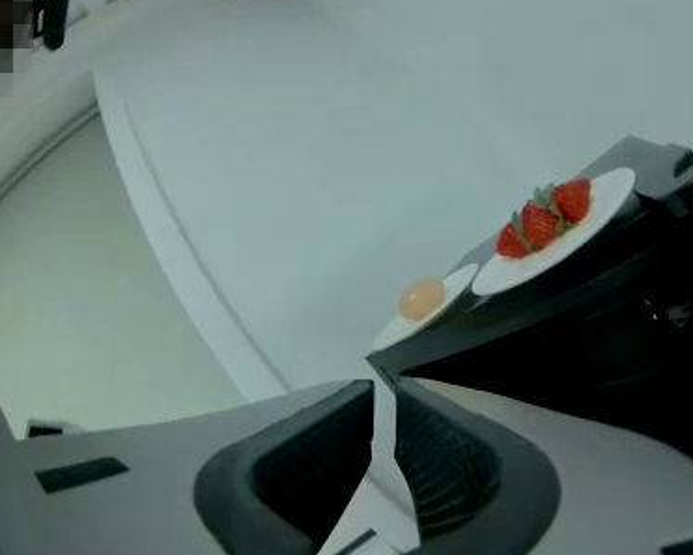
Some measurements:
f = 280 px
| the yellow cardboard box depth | No yellow cardboard box visible |
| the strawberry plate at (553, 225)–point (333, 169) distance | 29.6 inches |
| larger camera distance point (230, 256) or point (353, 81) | Point (353, 81) |
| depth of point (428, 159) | 33.5 inches |
